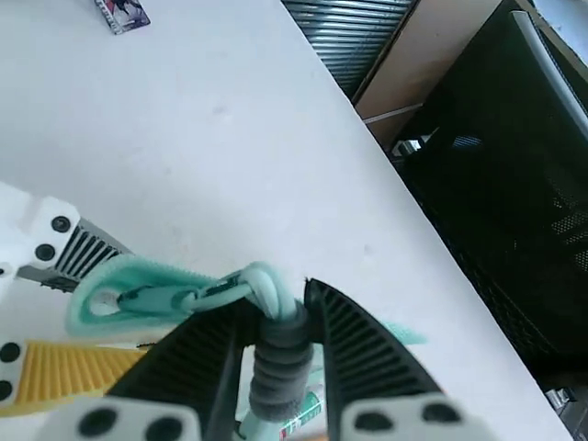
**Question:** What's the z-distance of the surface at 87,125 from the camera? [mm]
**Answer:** The surface at 87,125 lies at roughly 388 mm from the camera.

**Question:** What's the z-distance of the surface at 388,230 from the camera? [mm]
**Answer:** The surface at 388,230 lies at roughly 509 mm from the camera.

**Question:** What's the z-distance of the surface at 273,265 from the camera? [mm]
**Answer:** The surface at 273,265 lies at roughly 406 mm from the camera.

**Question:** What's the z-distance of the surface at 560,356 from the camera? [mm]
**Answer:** The surface at 560,356 lies at roughly 625 mm from the camera.

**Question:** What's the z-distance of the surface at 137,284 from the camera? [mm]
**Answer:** The surface at 137,284 lies at roughly 137 mm from the camera.

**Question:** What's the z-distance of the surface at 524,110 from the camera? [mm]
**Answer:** The surface at 524,110 lies at roughly 532 mm from the camera.

